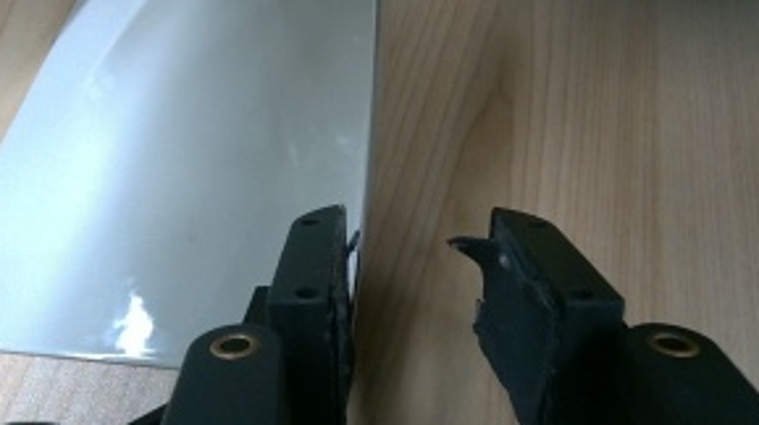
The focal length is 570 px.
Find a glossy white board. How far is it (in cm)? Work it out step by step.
Location: (190, 135)
Opposite edges: (3, 142), (365, 170)
Apparent span = √((365 - 3)² + (170 - 142)²) = 363 px
Actual span ≈ 8.3 cm
Distance = focal length · actual span / apparent span = 570 · 8.3 / 363 = 13.0 cm
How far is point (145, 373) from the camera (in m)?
0.105
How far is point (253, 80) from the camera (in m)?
0.141
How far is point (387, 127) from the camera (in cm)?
13.6
